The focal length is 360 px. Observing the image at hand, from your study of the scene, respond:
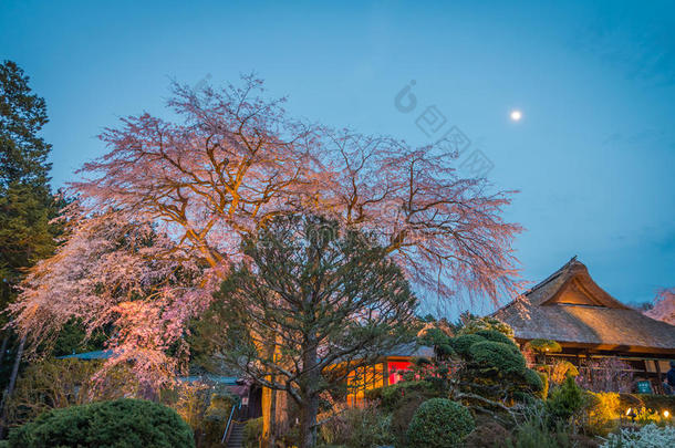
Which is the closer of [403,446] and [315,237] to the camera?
[315,237]

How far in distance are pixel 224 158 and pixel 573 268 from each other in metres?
16.0

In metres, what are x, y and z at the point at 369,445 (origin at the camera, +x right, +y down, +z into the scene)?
(0.67, 4.70, 7.58)

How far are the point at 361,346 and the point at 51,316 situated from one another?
8.66m

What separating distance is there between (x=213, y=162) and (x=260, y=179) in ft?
5.85

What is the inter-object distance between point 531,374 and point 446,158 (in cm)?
570

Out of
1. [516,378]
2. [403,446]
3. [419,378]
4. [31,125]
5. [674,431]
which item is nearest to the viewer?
[674,431]

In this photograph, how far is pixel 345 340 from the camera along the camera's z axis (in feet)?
19.3

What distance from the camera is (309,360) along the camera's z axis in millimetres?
7074

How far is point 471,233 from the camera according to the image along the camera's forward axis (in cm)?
1019

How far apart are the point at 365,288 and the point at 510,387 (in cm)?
558

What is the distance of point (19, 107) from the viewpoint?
634 inches

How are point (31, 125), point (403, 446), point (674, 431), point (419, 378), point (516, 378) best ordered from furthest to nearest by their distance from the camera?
point (31, 125) → point (419, 378) → point (516, 378) → point (403, 446) → point (674, 431)

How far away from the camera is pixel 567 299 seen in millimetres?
16797

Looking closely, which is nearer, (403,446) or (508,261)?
(403,446)

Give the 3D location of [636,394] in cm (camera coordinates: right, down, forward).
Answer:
(970, 552, 1158)

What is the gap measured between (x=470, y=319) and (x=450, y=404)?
21.8 ft

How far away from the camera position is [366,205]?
32.7 ft

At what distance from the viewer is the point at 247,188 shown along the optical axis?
1063 cm

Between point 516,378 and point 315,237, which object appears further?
point 516,378

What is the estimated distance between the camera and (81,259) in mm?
8805

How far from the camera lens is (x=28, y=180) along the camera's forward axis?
1549 cm

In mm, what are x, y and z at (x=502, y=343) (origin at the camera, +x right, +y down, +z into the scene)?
(4240, 3063, 9156)
